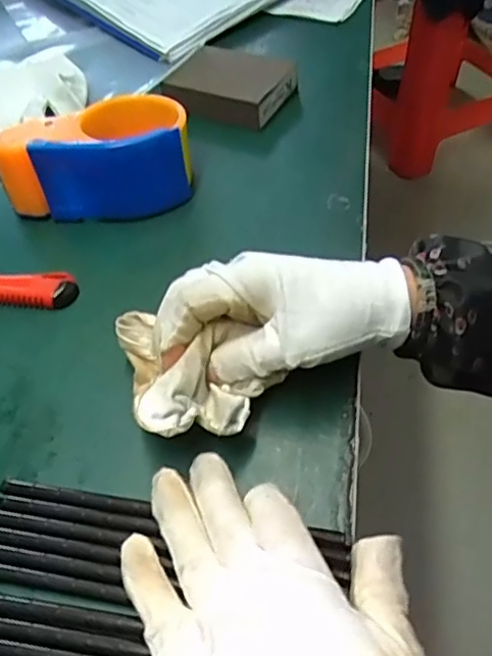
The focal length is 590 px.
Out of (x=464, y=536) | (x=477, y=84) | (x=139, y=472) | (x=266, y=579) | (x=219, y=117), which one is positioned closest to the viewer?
(x=266, y=579)

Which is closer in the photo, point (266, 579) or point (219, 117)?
point (266, 579)

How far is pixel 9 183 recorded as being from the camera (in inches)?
16.64

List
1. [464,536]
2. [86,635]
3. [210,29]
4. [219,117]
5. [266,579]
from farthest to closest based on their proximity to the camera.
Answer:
[464,536]
[210,29]
[219,117]
[86,635]
[266,579]

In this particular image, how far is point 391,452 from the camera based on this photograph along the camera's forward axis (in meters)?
1.032

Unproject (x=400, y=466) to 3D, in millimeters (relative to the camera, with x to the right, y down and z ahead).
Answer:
(269, 241, 1035)

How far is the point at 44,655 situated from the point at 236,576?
91 mm

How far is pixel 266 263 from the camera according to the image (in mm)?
297

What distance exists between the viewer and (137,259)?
0.420m

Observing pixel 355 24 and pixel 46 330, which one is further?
pixel 355 24

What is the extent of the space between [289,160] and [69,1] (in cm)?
37.5

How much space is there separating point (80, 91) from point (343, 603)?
0.488 m

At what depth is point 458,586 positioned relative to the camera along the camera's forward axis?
101.4 centimetres

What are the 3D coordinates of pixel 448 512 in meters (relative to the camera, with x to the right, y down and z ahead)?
(0.348, 0.317, 1.024)

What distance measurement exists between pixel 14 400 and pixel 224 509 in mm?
151

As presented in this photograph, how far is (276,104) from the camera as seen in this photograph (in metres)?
0.498

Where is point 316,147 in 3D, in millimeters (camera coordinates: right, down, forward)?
(57, -145, 479)

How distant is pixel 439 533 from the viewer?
1026mm

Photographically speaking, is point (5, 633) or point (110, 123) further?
point (110, 123)

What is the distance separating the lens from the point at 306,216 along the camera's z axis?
431 millimetres

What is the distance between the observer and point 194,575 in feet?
0.797

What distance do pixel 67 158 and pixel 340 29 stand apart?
34.6 cm

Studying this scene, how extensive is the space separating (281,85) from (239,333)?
285mm
